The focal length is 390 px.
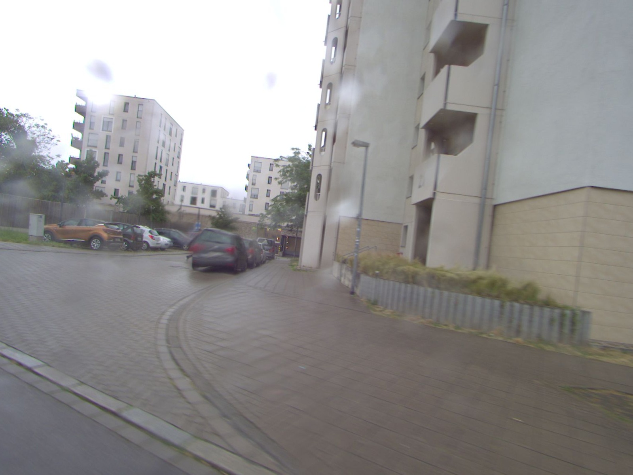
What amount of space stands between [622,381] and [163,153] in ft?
250

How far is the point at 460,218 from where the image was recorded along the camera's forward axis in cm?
1207

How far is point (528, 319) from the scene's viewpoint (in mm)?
8129

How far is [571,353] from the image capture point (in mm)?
7379

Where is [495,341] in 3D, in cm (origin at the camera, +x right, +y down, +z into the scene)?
(353, 197, 779)

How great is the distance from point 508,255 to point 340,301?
489 cm

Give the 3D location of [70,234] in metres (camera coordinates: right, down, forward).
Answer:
(-12.63, -0.14, 19.56)

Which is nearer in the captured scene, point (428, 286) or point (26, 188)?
point (428, 286)

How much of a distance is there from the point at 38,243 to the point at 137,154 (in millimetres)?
53485

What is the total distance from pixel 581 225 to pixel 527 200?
7.22 feet

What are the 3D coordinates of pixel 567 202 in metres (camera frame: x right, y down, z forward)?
(5.62, -0.75, 9.03)

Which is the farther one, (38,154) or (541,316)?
(38,154)

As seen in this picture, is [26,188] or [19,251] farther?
[26,188]

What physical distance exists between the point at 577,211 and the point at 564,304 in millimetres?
1933

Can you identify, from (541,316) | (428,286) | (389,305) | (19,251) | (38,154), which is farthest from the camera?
(38,154)

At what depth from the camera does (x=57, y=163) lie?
42654 millimetres

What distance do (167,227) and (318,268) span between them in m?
23.5

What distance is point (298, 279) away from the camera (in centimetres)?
1559

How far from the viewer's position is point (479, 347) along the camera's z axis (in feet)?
23.2

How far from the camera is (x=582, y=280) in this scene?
27.3 ft

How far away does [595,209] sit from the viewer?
8340mm

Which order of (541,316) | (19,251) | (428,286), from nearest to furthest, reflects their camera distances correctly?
(541,316)
(428,286)
(19,251)

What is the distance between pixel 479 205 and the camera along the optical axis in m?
12.1
